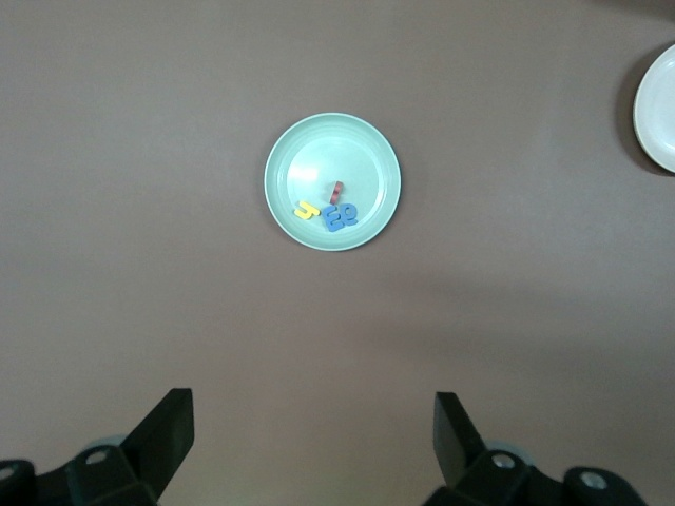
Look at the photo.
How far away from the viewer does the point at 471,213 sit?
A) 1.30 metres B) 0.63 metres

B)

Please compute the straight-line distance between the point at 97,28 and the point at 557,216.
A) 0.11 metres B) 0.21 metres C) 0.74 metres D) 0.39 metres

C)

Given 1 metre, is the point at 286,238 nearer the camera than that?
A) Yes B) No

A)

What's the distance to the point at 557,216 from the camera position?
A) 0.92 metres B) 0.63 metres C) 1.34 metres D) 0.43 metres

B)

